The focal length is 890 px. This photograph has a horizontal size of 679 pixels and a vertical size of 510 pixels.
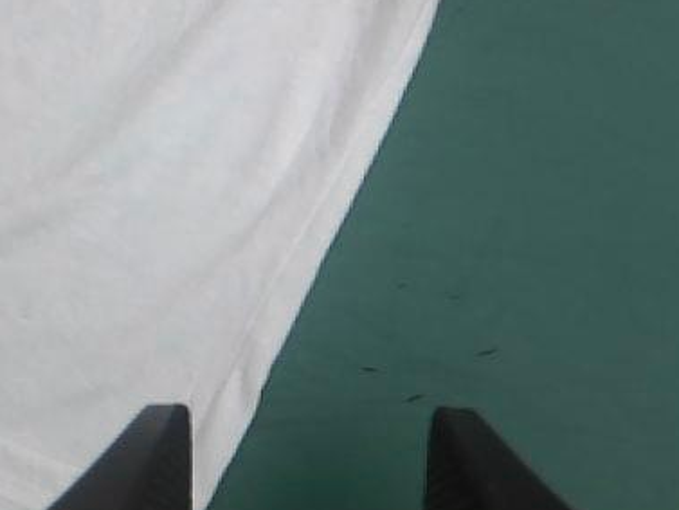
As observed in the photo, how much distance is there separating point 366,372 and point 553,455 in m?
0.07

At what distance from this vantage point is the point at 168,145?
34.2cm

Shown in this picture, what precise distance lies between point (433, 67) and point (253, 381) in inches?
5.64

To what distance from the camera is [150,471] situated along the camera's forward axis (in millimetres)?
96

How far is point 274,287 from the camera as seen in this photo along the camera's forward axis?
0.33 m

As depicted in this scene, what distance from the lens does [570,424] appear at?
0.33 m

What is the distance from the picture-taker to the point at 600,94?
35.7cm

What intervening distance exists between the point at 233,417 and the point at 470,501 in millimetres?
232

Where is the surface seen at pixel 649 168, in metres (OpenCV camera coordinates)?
(0.119, -0.034, 0.351)

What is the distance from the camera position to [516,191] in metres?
0.35

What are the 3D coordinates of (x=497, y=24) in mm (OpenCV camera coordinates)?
(64, -94, 363)

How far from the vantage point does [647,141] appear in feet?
1.16

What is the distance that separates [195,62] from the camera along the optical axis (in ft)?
1.15

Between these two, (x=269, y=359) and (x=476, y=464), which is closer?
(x=476, y=464)

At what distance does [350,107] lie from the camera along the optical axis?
1.138 feet

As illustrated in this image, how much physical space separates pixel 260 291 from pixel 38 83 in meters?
0.12

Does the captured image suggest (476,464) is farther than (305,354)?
No

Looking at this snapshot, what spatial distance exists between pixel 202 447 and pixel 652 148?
0.21 m

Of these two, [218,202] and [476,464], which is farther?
[218,202]

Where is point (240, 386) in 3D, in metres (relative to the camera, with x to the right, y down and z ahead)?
(-0.036, 0.048, 0.323)

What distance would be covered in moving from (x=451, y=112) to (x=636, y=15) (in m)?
0.09
